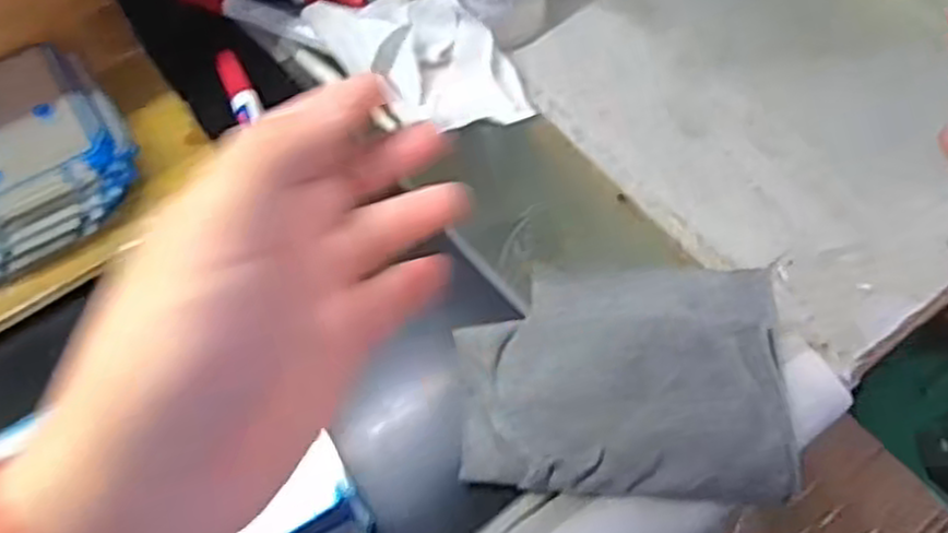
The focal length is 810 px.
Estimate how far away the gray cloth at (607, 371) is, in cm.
41.5
